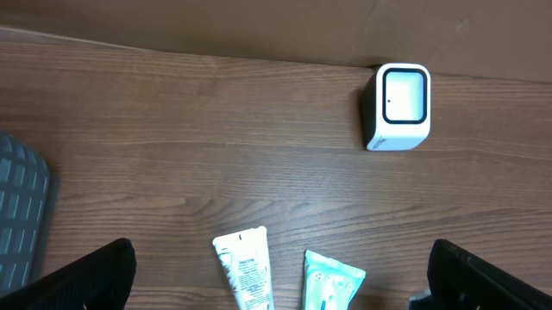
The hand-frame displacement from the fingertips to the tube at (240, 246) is 0.05 metres to the left, 0.21 metres down and 0.22 metres forward.
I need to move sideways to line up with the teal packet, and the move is 0.08 metres to the right.
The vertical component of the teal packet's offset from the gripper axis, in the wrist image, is 0.25 metres down.
